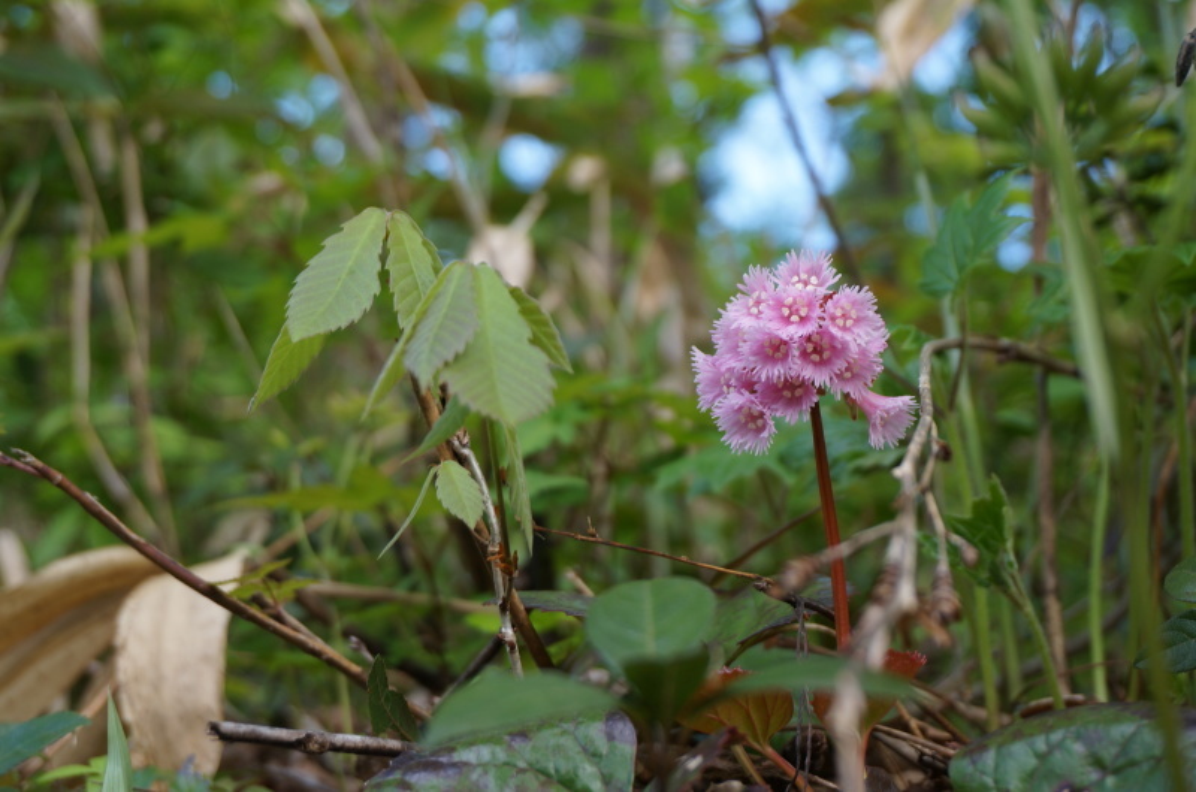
Query: Judging by the image, how wide do you think the pink flower cluster at (796, 354) is? Give it in cm. Roughly is fine. Don't use digits.
Result: Four centimetres
Query: Judging by the image, how wide do you think the dry brown leaf at (174, 668) is? Give it in cm. Roughly is fine. Don't use digits.
Result: Three centimetres
Query: For the pink flower cluster at (796, 354) and the dry brown leaf at (174, 668), which is farther from the camera?
Result: The dry brown leaf
